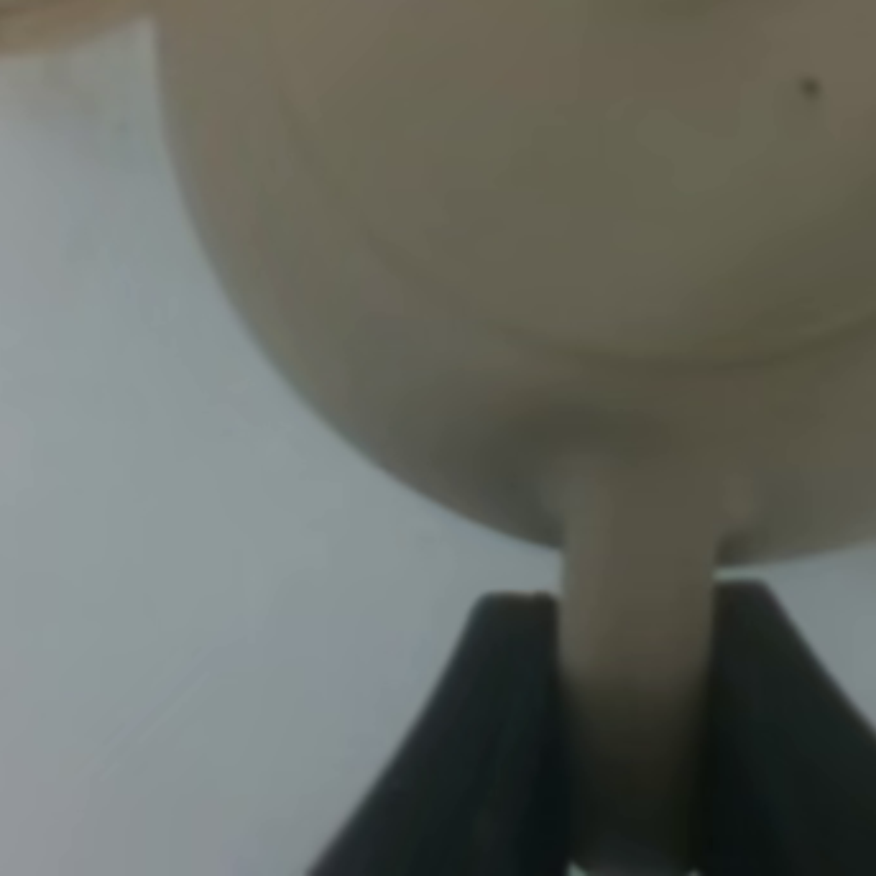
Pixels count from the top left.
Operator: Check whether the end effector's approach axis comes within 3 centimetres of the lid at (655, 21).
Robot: no
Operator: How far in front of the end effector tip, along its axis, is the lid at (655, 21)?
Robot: 1.0 inches
